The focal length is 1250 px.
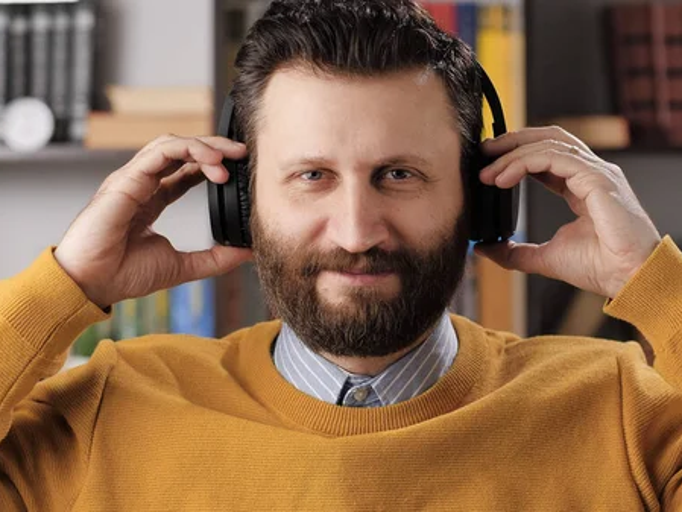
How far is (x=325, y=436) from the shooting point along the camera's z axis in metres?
1.46

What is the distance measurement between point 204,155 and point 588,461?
58cm

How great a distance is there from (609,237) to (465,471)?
0.31m

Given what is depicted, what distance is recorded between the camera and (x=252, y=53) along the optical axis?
5.05 ft

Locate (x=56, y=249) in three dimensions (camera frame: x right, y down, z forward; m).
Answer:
(-0.33, -0.01, 1.49)

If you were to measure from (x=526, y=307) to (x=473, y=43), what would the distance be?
631mm

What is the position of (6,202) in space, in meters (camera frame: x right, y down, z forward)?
(-0.86, -0.14, 3.26)

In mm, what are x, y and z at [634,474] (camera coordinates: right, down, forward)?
(339, 253, 1442)

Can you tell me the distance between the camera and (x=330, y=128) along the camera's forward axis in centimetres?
142

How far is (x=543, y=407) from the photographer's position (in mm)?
1492

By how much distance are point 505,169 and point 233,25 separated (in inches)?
62.4

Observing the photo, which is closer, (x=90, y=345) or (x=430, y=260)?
(x=430, y=260)

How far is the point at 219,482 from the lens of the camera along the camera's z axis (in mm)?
1436

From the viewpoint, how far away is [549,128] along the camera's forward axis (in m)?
1.53

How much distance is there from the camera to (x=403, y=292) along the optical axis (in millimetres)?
1436

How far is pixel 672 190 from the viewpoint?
320 centimetres

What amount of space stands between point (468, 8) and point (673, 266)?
5.47 ft

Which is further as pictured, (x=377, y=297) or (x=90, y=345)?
(x=90, y=345)

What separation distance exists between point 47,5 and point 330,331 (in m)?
1.81

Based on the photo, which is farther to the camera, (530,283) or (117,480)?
(530,283)

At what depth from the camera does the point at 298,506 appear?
1404 mm
